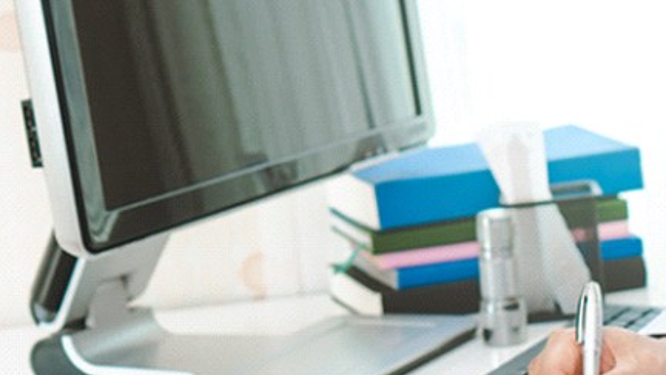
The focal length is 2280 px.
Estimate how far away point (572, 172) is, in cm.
205.9
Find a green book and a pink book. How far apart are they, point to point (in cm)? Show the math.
Green book: pixel (454, 229), depth ≈ 202.4 cm
Pink book: pixel (475, 250), depth ≈ 203.0 cm
Difference in the image plane ≈ 2.7 cm
Depth difference = 203.0 − 202.4 = 0.6 cm
Straight-line distance = √(difference in the image plane² + depth difference²) = √(2.7² + 0.6²) = 2.8 cm
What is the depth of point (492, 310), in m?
1.910
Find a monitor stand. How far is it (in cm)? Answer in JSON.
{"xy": [216, 358], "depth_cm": 187.3}
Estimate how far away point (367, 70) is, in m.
1.992
